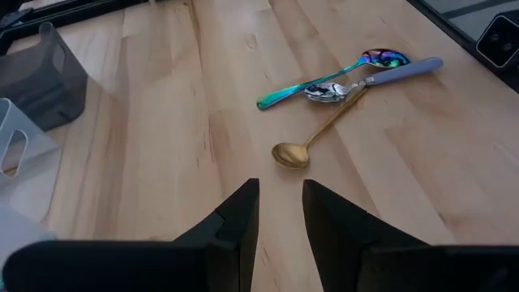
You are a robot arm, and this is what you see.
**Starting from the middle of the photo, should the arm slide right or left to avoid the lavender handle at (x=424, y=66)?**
left

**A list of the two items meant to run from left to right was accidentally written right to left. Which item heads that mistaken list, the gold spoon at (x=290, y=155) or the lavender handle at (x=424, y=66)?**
the lavender handle

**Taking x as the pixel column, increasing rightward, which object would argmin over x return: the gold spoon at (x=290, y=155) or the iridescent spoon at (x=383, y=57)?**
the gold spoon

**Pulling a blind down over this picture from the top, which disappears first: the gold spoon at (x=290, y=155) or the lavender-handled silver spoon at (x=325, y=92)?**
the lavender-handled silver spoon

